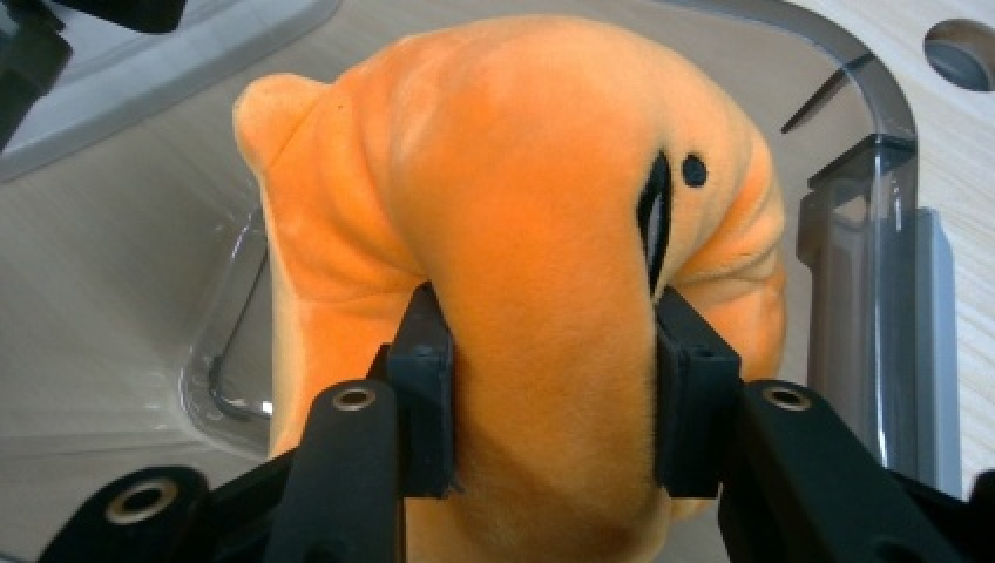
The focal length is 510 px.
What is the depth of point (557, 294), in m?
0.073
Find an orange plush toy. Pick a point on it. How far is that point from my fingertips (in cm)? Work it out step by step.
Where the fingertips would meet: at (537, 310), depth: about 11.2 cm
Orange plush toy: at (526, 165), depth: about 7.1 cm
Forward = object depth - fingertip depth = 7.1 - 11.2 = -4.1 cm
Right of the fingertips: about -0.5 cm
Down from the fingertips: about -2.3 cm
Straight-line distance = sqrt(forward^2 + right^2 + down^2) = sqrt((-4.1)^2 + (-0.5)^2 + (-2.3)^2) = 4.7 cm
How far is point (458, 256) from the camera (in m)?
0.077
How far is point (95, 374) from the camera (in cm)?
22.6
